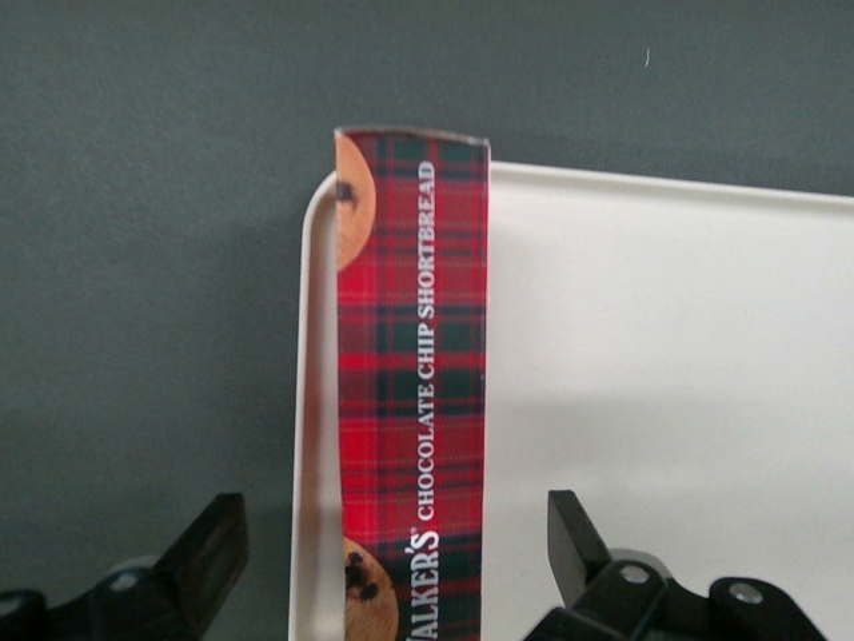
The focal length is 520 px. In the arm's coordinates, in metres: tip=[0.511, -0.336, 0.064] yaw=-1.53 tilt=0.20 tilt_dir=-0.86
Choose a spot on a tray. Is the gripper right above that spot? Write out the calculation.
Tray: pixel (671, 323)
Where the gripper would land: (392, 493)
Error right in the image ≈ 0.137 m
Error up in the image ≈ 0.049 m
Image right, in the arm's axes = (cos(yaw), sin(yaw)) = (cos(-1.53), sin(-1.53)) = (0.041, -0.999)
Image up, in the arm's axes = (-sin(yaw), cos(yaw)) = (0.999, 0.041)
Move = error right × image right + error up × image up = 0.137 × (0.041, -0.999) + 0.049 × (0.999, 0.041) = (0.055, -0.135) m
New position = tip + move = (0.511, -0.336) + (0.055, -0.135) = (0.566, -0.471) m
Distance to move = √(0.055² + (-0.135)²) = 0.146 m
Lined up (within 0.02 m)? 0.146 ≥ 0.02, so no
